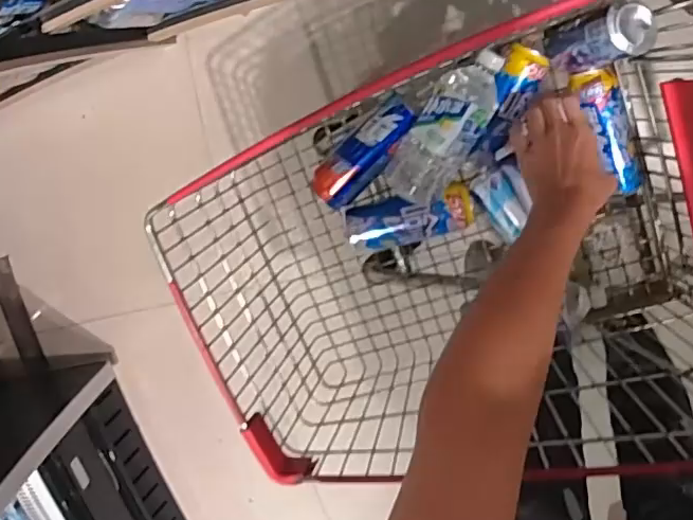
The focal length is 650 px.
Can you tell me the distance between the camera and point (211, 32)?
1.297m

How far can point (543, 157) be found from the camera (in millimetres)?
639

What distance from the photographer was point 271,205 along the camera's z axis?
89.0 cm

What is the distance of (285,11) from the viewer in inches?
49.68

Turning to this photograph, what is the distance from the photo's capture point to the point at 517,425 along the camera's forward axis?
0.395 metres

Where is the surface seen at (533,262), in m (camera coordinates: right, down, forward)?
(0.145, 0.002, 0.492)

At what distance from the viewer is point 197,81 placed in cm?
137.7

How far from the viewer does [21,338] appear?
1721 millimetres

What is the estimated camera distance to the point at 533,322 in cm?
45.1

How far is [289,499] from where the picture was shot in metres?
1.688
